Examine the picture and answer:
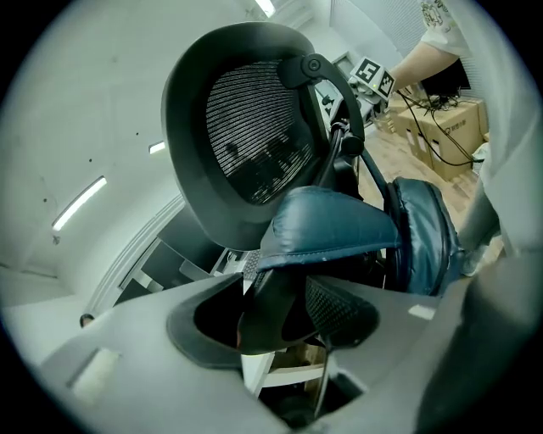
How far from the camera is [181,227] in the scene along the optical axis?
52.6 centimetres

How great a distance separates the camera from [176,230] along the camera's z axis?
0.508 metres

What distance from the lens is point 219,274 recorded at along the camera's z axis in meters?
0.744

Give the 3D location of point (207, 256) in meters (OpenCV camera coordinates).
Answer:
(-0.303, 0.192, 0.540)

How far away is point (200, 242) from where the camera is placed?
1.799 feet

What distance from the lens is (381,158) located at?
154.8cm

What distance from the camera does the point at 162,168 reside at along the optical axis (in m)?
2.738

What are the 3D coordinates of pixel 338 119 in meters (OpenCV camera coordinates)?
(0.180, -0.264, 0.284)

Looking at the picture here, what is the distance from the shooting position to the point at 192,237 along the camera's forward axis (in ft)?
1.759

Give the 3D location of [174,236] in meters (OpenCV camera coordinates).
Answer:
(-0.446, 0.095, 0.493)

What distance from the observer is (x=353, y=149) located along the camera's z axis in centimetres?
29.2

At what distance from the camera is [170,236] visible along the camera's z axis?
19.03 inches
